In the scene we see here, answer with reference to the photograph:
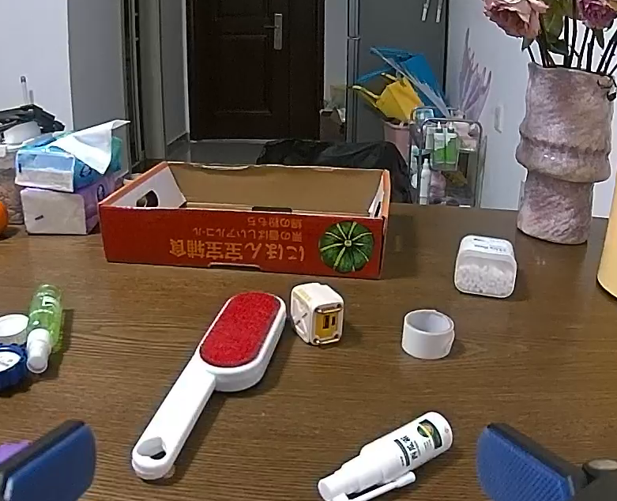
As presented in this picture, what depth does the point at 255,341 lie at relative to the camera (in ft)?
1.475

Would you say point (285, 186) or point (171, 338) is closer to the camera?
point (171, 338)

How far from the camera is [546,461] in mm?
102

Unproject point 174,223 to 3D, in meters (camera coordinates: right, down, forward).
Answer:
(-0.145, -0.030, 0.631)

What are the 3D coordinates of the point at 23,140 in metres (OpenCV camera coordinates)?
(-0.416, -0.167, 0.782)

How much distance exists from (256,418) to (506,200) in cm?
168.4

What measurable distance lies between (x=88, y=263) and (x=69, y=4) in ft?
8.363

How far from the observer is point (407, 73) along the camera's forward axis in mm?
2667

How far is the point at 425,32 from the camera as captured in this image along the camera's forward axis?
3.050 m

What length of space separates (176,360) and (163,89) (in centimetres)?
408.1

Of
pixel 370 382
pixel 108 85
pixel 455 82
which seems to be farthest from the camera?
pixel 108 85

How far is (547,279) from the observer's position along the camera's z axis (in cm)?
63.8

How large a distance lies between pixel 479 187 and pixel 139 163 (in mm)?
2584

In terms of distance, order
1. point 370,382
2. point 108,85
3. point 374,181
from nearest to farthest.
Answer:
point 370,382
point 374,181
point 108,85

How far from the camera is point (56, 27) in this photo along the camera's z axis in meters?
2.660

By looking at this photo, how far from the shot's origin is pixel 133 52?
150.25 inches

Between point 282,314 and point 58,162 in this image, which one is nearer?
point 282,314

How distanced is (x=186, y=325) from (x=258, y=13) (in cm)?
458.7

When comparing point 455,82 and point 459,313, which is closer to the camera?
point 459,313

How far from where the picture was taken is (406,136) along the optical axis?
265.0 centimetres

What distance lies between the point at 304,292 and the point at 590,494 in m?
0.434

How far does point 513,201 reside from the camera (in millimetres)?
1809

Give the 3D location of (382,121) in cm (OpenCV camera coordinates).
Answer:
(39.7, -69.2, 308.5)
